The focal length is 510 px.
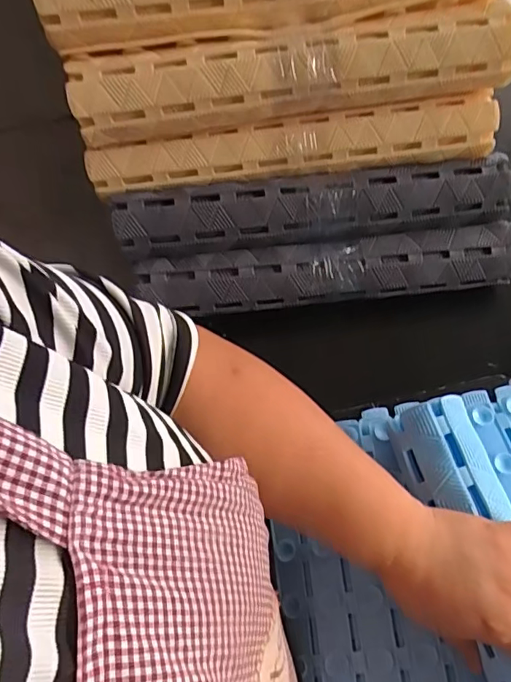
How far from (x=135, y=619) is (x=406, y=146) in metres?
0.474

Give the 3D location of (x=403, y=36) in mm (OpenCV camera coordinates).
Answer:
(129, -259, 455)

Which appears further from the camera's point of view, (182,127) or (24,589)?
(182,127)

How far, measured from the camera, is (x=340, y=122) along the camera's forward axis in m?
0.516

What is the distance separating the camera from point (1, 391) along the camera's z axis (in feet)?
0.645

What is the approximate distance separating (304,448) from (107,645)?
0.188 meters

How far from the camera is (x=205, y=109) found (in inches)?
18.92

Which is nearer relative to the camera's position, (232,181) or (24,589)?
(24,589)

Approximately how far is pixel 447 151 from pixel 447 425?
282mm

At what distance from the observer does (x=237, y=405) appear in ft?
1.107

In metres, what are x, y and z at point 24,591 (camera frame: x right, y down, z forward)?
(-0.072, 0.079, 0.163)

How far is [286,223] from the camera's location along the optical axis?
0.526m

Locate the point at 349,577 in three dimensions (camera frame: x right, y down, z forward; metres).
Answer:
(0.080, 0.201, 0.416)

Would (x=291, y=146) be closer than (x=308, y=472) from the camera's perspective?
No

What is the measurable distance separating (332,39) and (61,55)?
23.3 cm

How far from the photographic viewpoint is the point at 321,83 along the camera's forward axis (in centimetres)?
46.2

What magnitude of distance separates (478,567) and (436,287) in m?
0.307

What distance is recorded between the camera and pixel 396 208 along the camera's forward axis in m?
0.518

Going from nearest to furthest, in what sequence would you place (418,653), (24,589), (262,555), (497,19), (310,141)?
(24,589), (262,555), (418,653), (497,19), (310,141)

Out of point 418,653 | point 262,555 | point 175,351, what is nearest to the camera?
point 262,555

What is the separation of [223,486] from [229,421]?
0.093 metres

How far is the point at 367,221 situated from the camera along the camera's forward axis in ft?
1.730

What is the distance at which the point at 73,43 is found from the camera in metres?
0.468
